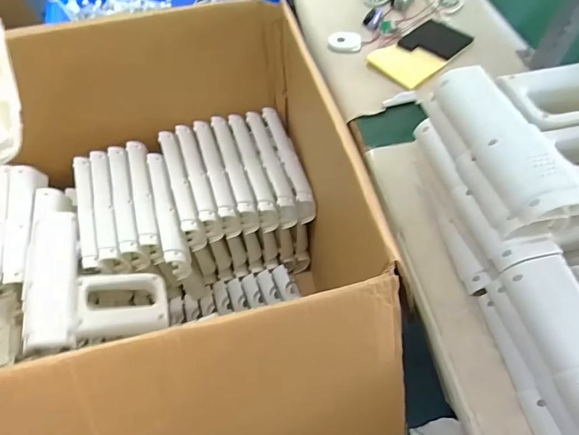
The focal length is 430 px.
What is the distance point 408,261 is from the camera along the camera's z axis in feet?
1.701

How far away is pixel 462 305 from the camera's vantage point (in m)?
0.482

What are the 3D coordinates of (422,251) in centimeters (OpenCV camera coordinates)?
(16.1, 4.1, 51.5)

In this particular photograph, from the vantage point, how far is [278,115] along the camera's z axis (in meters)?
0.743

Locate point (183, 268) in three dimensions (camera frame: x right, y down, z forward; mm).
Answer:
(-165, 79, 663)

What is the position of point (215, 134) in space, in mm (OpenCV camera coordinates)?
(-126, -141, 724)

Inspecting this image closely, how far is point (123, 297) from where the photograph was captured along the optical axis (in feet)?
2.564

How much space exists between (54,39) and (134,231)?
1.035 feet

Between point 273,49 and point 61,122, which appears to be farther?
point 61,122

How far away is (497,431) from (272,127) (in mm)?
534

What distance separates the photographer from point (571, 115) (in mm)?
430

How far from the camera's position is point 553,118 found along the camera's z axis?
434 millimetres

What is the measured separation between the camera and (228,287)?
2.571 ft

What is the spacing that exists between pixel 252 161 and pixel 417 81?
0.951 ft

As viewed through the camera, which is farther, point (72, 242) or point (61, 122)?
point (61, 122)

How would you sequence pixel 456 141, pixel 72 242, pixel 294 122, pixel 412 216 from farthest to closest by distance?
1. pixel 294 122
2. pixel 72 242
3. pixel 412 216
4. pixel 456 141

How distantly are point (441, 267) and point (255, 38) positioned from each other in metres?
0.427

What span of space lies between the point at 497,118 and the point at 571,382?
25.5cm

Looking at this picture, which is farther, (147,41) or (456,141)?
(147,41)

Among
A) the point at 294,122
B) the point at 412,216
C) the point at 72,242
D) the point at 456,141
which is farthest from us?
the point at 294,122

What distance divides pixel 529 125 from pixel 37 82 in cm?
69.4

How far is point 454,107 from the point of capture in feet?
1.540

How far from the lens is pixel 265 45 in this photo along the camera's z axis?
649 mm
